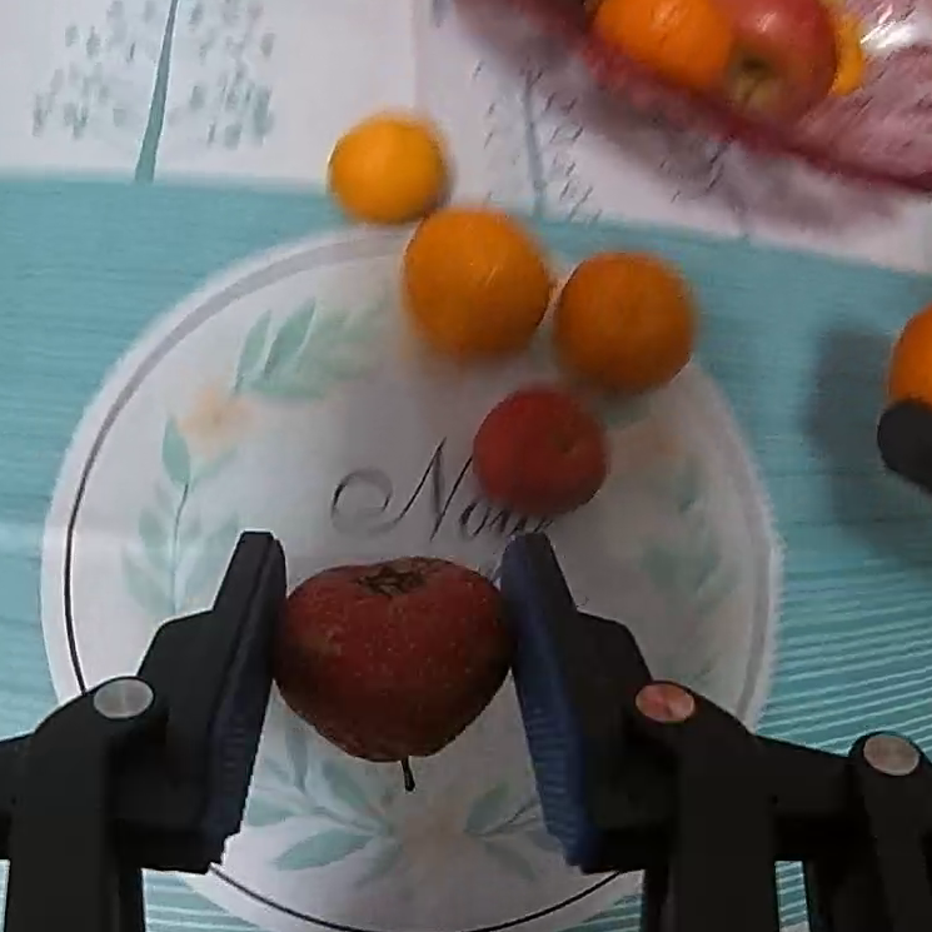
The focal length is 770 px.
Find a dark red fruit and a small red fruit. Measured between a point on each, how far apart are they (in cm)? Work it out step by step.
Dark red fruit: pixel (388, 658), depth ≈ 9.8 cm
Small red fruit: pixel (542, 449), depth ≈ 18.2 cm
Gap in the image plane ≈ 4.2 cm
Depth gap = 18.2 − 9.8 = 8.4 cm
Straight-line distance = √(gap in the image plane² + depth gap²) = √(4.2² + 8.4²) = 9.4 cm
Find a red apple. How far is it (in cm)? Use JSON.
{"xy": [785, 31], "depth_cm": 22.3}
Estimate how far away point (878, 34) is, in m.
0.281
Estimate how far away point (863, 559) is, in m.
0.209
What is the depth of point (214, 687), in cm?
8.1
